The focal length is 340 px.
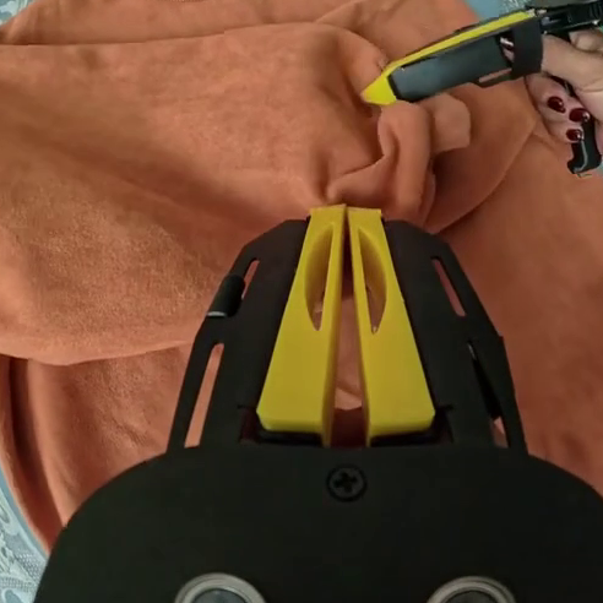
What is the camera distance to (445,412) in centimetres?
6.6

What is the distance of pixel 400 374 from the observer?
73 mm

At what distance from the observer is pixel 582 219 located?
26.3 cm

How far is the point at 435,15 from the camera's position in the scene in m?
0.263

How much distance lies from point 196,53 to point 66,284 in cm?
18.4

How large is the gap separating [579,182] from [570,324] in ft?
0.506

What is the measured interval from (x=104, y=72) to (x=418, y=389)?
27.9cm

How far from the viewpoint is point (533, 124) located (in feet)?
0.820

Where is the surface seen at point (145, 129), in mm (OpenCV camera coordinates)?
(-106, -106, 194)

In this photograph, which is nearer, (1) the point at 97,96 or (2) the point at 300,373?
(2) the point at 300,373

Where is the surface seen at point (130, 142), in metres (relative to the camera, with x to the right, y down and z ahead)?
(-0.114, -0.095, 0.191)

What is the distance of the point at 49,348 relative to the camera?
0.156 metres

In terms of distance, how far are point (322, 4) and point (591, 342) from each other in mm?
409

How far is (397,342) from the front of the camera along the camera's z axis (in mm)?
78

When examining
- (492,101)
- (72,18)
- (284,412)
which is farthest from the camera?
(492,101)

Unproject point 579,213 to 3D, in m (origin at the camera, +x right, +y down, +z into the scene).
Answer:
(0.277, -0.075, 0.263)

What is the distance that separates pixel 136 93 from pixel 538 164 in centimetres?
35.5

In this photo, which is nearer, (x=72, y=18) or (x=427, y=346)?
(x=427, y=346)

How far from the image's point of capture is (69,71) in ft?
0.611

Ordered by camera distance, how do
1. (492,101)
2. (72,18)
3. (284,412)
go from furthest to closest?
(492,101) > (72,18) > (284,412)

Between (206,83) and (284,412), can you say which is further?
(206,83)

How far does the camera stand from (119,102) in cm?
19.4

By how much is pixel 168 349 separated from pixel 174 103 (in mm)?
156
